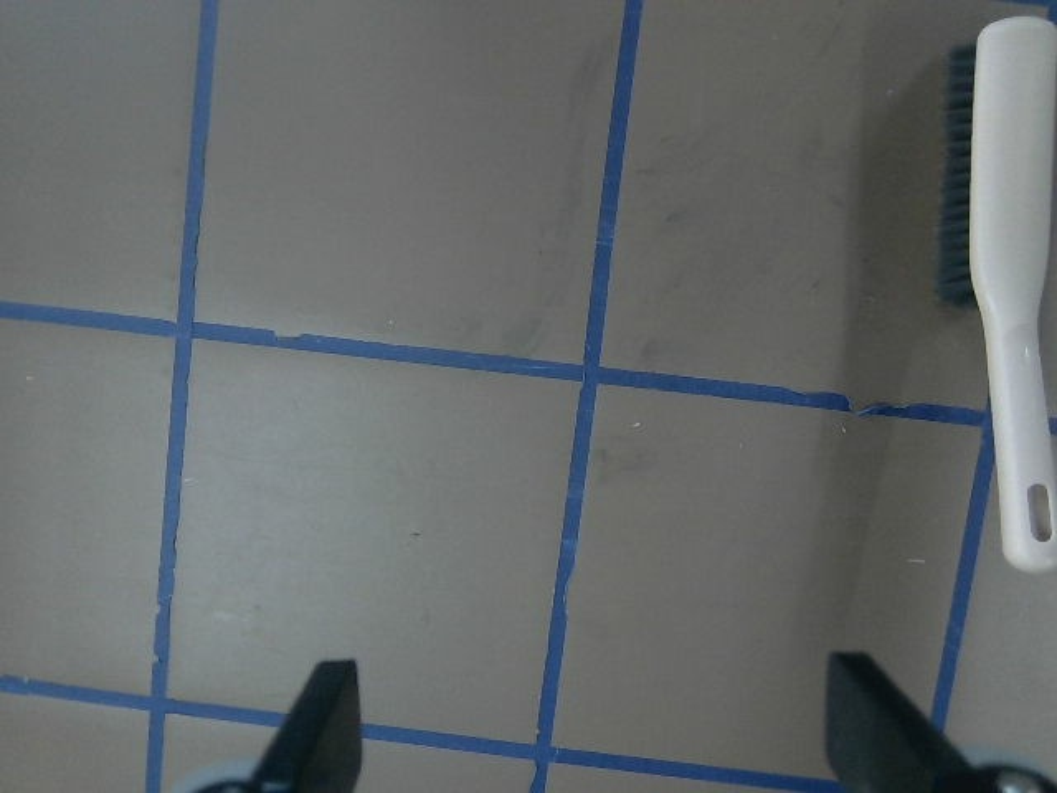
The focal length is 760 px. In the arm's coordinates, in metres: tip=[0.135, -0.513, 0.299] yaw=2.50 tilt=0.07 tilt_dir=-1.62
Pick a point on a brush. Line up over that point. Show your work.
Brush: pixel (1003, 78)
Spot straight below the gripper: (573, 474)
Gap right in the picture ~ 0.218 m
Gap up in the picture ~ 0.206 m
Picture right, in the arm's axes = (cos(yaw), sin(yaw)) = (cos(2.50), sin(2.50)) = (-0.801, 0.598)
Picture up, in the arm's axes = (-sin(yaw), cos(yaw)) = (-0.598, -0.801)
Move = gap right * picture right + gap up * picture up = 0.218 * (-0.801, 0.598) + 0.206 * (-0.598, -0.801) = (-0.298, -0.035) m
Target = tip + move = (0.135, -0.513) + (-0.298, -0.035) = (-0.163, -0.548) m
Length of the move = sqrt((-0.298)**2 + (-0.035)**2) = 0.300 m
Lined up before moving (within 0.02 m)? 0.300 >= 0.02, so no
